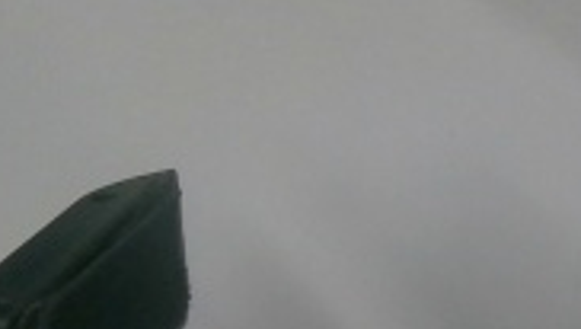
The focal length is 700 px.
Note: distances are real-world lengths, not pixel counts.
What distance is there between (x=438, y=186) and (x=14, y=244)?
0.100m

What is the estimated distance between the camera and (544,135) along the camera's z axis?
17.3cm

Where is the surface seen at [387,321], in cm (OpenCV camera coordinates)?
(2.1, 3.3, 14.5)

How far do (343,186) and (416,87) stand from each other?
0.131ft

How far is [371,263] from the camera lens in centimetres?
15.5

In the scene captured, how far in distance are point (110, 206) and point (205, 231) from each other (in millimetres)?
84

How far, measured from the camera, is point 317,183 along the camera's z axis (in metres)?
0.173

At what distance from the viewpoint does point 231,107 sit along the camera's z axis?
0.195m

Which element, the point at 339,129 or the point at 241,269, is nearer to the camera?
the point at 241,269

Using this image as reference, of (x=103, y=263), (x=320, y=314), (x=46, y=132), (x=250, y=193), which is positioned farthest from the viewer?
(x=46, y=132)

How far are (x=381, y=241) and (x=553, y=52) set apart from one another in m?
0.082

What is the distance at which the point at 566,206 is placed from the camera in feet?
0.516

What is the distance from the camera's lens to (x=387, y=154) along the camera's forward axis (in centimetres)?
17.6

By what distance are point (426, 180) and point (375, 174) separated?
13 mm

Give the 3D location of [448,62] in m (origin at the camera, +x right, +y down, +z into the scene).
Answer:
(0.046, -0.029, 0.196)

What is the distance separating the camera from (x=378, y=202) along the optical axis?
16.7 cm

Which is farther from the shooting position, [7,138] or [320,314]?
[7,138]

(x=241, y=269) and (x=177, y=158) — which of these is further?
(x=177, y=158)

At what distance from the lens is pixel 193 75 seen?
0.206 metres

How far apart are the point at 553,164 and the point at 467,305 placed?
0.046 meters

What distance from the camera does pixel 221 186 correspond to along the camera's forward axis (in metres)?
0.177

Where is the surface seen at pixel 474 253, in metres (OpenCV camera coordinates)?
(0.042, 0.020, 0.153)

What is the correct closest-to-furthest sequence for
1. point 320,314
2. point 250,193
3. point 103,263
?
point 103,263
point 320,314
point 250,193
